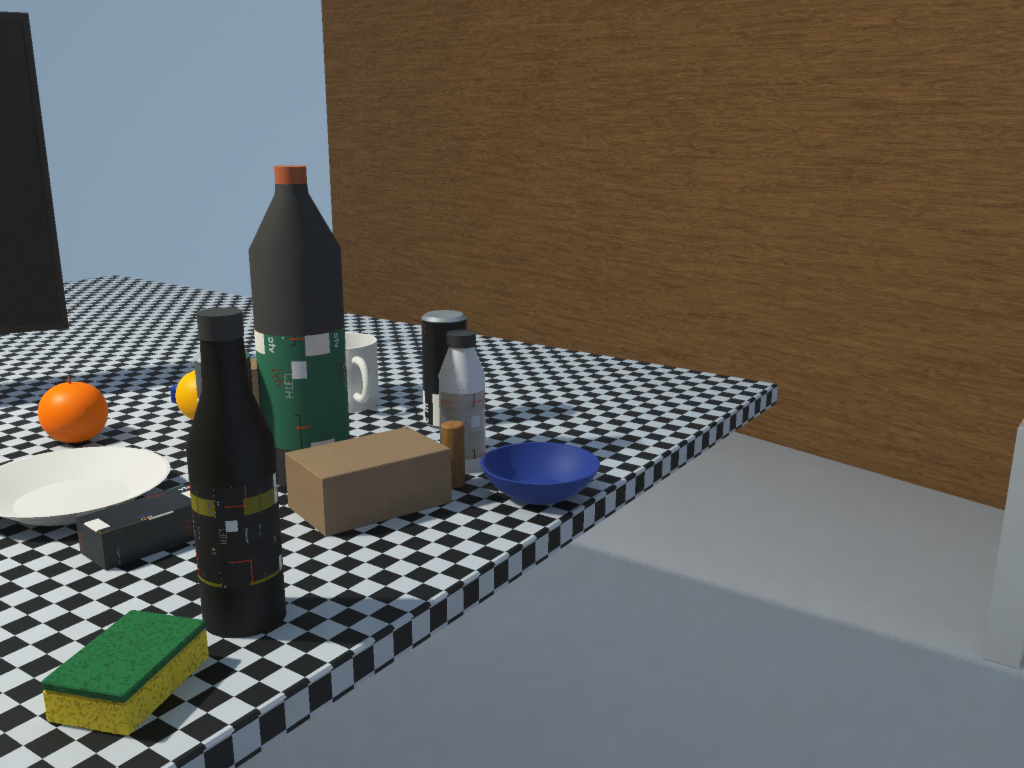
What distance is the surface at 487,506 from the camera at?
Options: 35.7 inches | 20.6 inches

35.7 inches

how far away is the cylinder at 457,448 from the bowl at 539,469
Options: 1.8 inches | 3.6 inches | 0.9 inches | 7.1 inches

3.6 inches

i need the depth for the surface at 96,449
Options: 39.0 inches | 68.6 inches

39.0 inches

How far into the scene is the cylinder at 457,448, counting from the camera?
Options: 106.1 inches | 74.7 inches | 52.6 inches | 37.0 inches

37.0 inches

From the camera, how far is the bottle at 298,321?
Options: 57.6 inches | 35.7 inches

35.7 inches

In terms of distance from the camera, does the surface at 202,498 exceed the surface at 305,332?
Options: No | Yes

No

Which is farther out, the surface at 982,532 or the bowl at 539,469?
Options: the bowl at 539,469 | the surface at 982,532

the surface at 982,532

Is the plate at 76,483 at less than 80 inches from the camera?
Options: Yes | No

Yes

